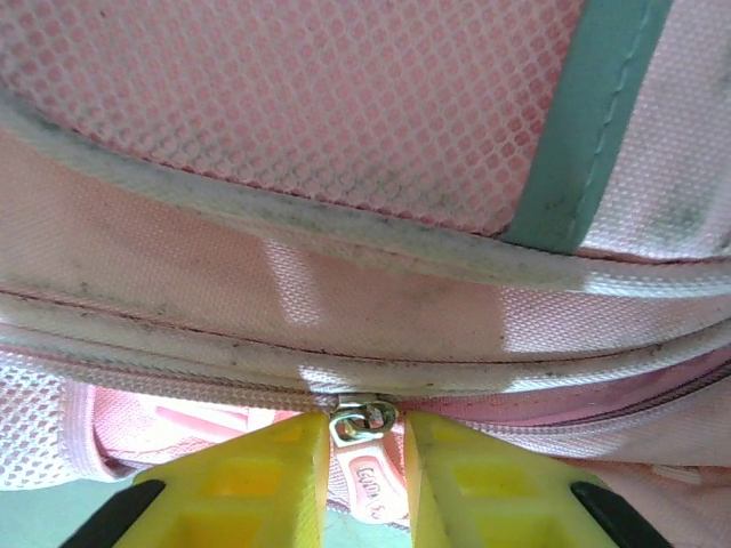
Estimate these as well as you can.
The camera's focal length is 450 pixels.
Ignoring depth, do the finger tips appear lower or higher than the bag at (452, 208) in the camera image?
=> Lower
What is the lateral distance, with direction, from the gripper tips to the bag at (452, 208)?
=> Right by 1.1 centimetres
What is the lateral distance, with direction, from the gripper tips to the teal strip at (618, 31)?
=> Right by 2.9 centimetres
